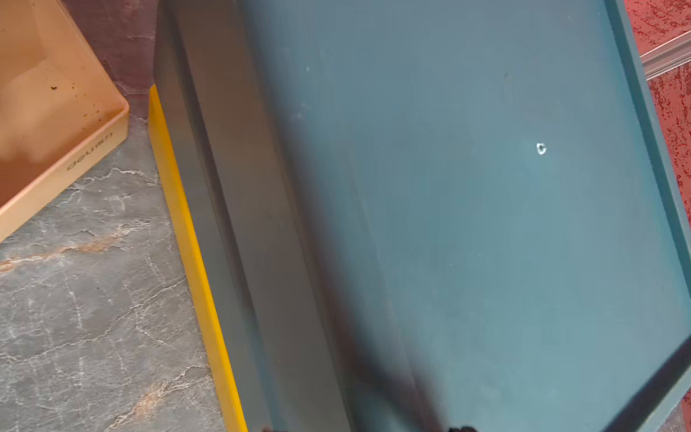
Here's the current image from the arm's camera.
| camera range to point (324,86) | 0.096 metres |
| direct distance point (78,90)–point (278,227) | 0.237 metres |
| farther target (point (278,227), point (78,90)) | point (78,90) |
